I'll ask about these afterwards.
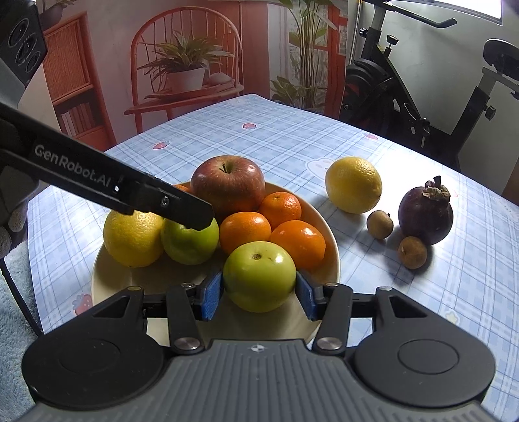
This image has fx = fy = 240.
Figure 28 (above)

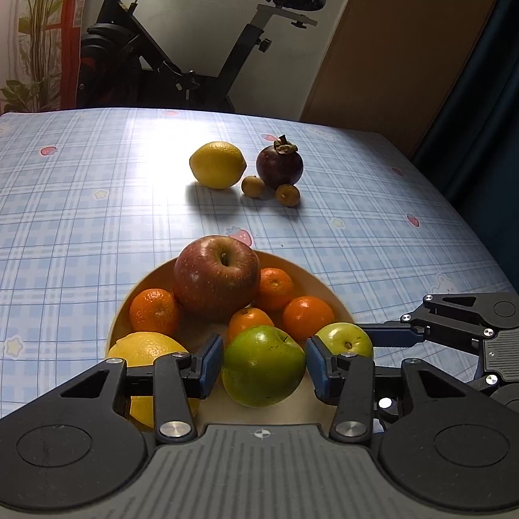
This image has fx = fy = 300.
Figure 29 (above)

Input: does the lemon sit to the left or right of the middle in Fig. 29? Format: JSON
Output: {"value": "left"}
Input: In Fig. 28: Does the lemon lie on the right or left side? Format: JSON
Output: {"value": "right"}
